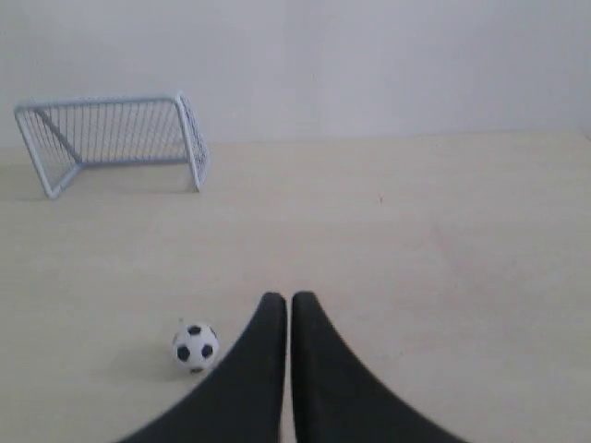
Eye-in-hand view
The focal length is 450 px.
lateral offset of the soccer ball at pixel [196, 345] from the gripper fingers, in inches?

My estimate is 2.8in left.

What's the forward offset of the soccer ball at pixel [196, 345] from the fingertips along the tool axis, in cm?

18.6cm or so.

